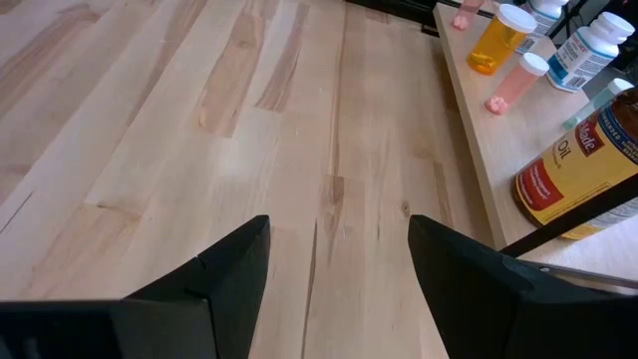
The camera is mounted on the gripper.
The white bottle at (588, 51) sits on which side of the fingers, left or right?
Right
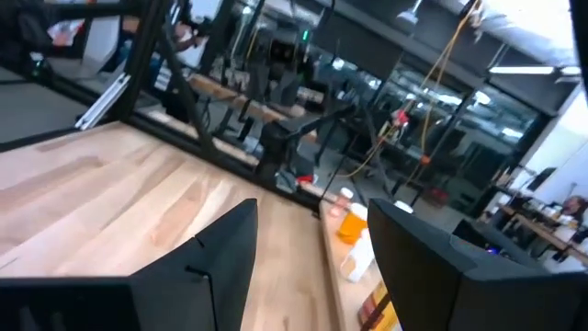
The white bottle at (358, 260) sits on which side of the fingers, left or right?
Right
